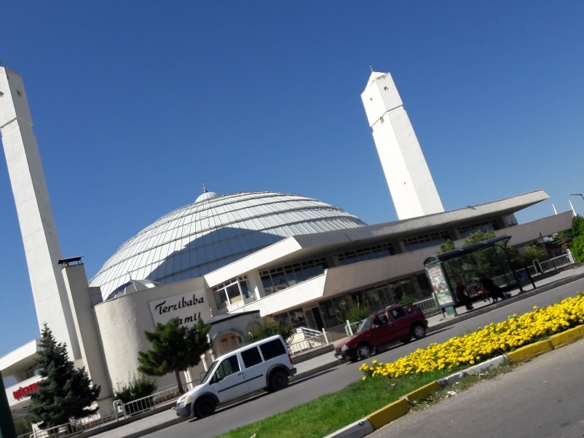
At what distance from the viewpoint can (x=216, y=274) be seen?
4292cm

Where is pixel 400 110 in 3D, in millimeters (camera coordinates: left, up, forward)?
(-11542, 11540, 60446)

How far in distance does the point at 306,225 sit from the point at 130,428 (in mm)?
33279

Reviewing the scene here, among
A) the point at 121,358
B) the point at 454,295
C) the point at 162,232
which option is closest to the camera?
the point at 454,295

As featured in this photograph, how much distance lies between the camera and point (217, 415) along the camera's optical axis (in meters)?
16.6

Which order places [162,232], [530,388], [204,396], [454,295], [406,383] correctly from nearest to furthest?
[530,388] < [406,383] < [204,396] < [454,295] < [162,232]

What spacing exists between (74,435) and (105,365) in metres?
13.3

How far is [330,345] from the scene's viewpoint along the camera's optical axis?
30.6 m

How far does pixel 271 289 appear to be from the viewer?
42280 millimetres

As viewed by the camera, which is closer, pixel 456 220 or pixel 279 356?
pixel 279 356

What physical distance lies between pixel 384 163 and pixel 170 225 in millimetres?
23991

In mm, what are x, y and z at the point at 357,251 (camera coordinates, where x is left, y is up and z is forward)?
(-5423, -2667, 47018)

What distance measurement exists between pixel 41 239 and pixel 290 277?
18.1 metres

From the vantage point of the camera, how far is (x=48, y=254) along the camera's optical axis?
40.5 metres

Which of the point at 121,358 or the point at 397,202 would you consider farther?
the point at 397,202

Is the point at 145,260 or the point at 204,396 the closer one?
the point at 204,396

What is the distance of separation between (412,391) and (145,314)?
3044 centimetres

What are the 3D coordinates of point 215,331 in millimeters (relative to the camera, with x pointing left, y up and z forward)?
(4350, -6428, 32914)

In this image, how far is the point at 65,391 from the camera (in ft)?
89.9

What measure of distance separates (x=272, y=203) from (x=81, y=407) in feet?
107

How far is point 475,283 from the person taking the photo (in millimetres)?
27618

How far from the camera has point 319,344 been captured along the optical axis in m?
34.0

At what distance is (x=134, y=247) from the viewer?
59249mm
